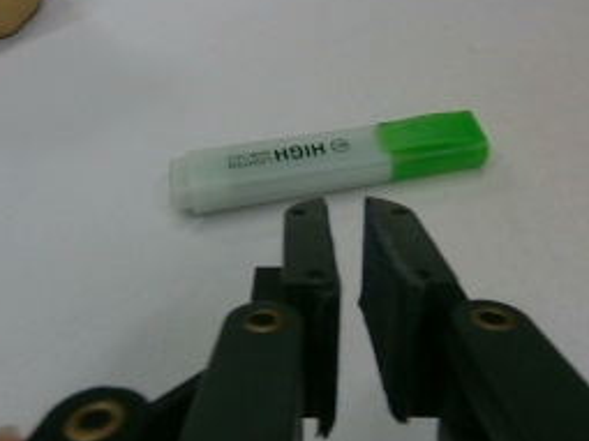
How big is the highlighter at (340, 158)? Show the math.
Real size ≈ 12.7 cm
Endpoints: (171, 187), (483, 134)
Size in the image = sqrt((483 - 171)^2 + (187 - 134)^2) = 316 px
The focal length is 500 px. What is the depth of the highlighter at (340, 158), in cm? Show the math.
Depth = focal length * real size / size in the image = 500 * 12.7 / 316 = 20.1 cm
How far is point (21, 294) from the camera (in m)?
0.18
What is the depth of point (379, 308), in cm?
9.0
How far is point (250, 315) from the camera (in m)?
0.07
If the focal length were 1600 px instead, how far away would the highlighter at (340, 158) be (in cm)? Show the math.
Depth = focal length * real size / size in the image = 1600 * 12.7 / 316 = 64.3 cm
